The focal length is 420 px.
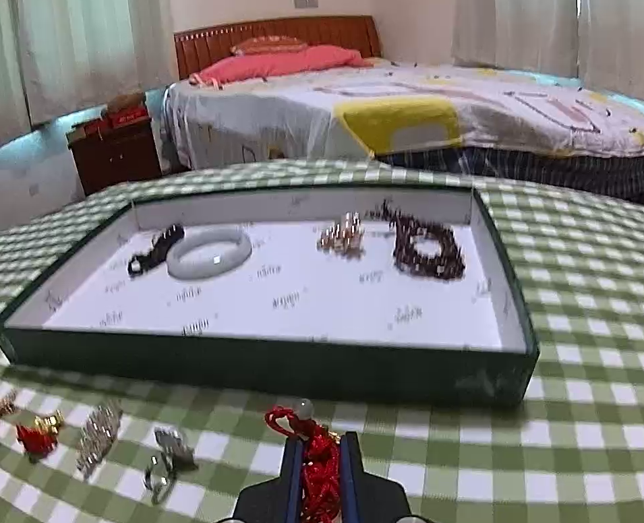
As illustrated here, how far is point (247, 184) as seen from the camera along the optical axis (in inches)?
19.22

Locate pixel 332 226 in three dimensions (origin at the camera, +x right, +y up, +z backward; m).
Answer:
(0.009, 0.031, -0.357)

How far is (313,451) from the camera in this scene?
0.368 feet

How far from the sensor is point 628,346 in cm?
19.8

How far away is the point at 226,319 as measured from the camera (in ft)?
0.81

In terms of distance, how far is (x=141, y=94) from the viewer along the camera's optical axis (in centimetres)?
203.3

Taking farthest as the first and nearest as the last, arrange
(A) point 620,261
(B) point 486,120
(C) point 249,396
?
(B) point 486,120 → (A) point 620,261 → (C) point 249,396

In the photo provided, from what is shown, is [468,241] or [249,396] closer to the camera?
[249,396]

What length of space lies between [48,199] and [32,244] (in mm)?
2208

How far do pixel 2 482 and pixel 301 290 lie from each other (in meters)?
0.22

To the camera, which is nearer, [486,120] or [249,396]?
[249,396]

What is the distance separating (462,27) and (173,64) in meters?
1.61

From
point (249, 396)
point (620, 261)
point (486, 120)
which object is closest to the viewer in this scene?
point (249, 396)

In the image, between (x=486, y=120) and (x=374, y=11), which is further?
(x=374, y=11)

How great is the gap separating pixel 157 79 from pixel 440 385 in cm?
250.8

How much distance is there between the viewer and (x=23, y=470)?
0.502ft

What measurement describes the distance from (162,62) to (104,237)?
2238 mm

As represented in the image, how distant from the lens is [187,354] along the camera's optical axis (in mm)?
188

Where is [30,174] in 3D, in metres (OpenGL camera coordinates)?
(-1.768, 0.644, -2.060)

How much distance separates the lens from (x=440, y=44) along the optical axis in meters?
2.19

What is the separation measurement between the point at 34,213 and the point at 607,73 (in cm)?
308.9

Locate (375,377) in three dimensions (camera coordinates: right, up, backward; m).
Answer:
(0.024, -0.050, -0.173)

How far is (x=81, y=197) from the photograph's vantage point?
2277 millimetres
